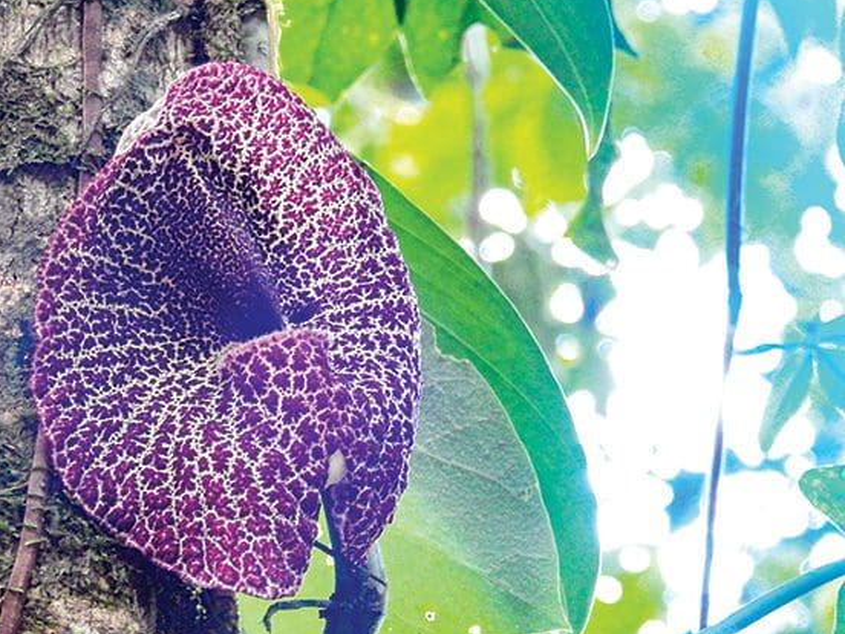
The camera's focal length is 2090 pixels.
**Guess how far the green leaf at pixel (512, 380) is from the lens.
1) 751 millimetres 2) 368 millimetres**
1)

